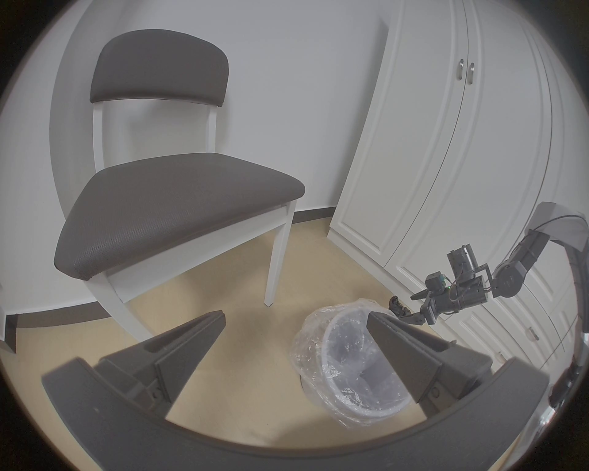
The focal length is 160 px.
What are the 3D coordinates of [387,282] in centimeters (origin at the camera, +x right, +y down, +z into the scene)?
(47.9, 23.7, 73.0)

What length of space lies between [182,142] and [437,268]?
1.10 m

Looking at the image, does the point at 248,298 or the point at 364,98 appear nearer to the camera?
the point at 248,298

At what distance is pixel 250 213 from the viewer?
0.21 meters

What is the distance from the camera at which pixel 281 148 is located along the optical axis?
27.90 inches

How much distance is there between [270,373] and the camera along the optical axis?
1.164 ft

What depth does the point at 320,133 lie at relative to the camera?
0.78 meters

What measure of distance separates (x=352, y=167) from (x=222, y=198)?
0.76m

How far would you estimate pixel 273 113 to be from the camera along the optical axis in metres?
0.58

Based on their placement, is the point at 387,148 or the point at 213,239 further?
the point at 387,148

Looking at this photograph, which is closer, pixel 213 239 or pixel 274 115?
pixel 213 239

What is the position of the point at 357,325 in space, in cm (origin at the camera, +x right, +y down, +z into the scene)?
(14.3, 20.2, 31.8)

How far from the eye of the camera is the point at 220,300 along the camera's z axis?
0.51m

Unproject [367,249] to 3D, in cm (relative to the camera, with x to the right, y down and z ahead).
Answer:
(37.9, 6.9, 78.7)

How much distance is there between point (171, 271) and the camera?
16.2 centimetres

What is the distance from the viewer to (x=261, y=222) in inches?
11.10

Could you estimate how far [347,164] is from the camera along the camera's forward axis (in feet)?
3.48

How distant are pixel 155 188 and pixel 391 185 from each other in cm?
78.2

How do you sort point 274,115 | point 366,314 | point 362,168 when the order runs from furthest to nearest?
point 362,168, point 274,115, point 366,314

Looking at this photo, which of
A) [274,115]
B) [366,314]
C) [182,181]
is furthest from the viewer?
[274,115]

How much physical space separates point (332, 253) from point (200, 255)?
2.573ft

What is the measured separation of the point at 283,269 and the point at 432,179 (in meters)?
0.73

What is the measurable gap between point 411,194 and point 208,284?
89.2 cm
